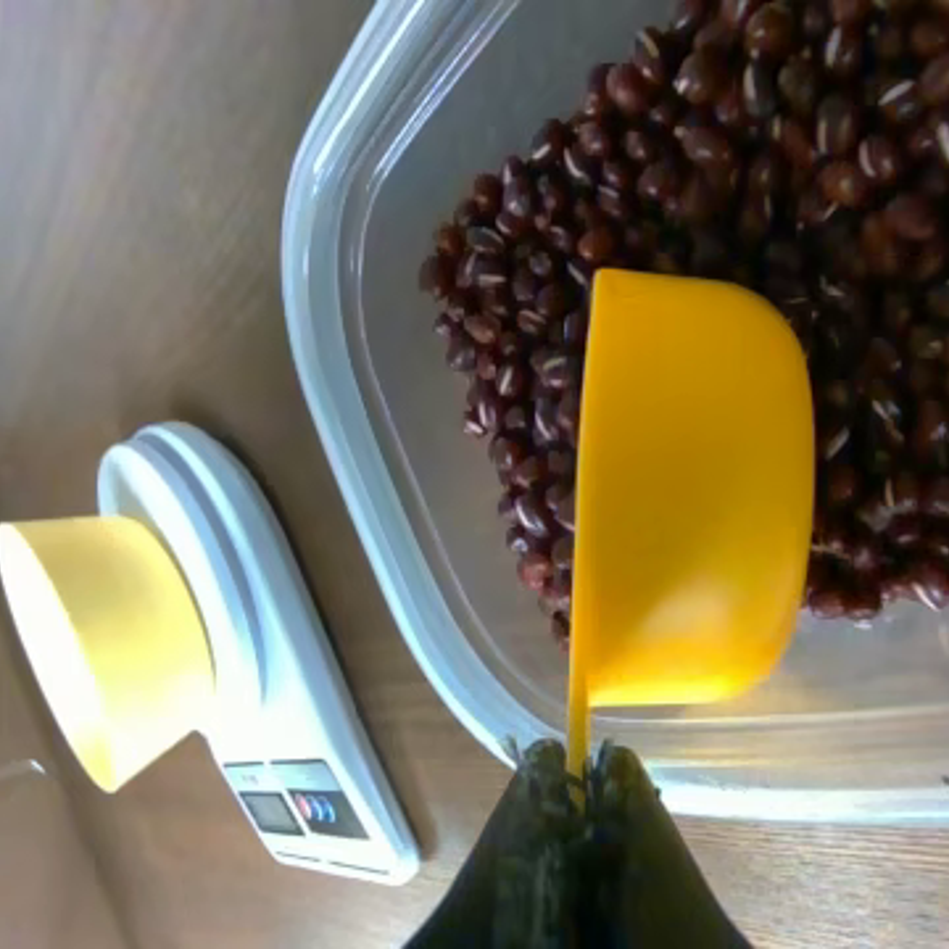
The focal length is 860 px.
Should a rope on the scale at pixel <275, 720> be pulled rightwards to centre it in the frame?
yes
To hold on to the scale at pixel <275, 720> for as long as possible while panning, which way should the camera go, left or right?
left
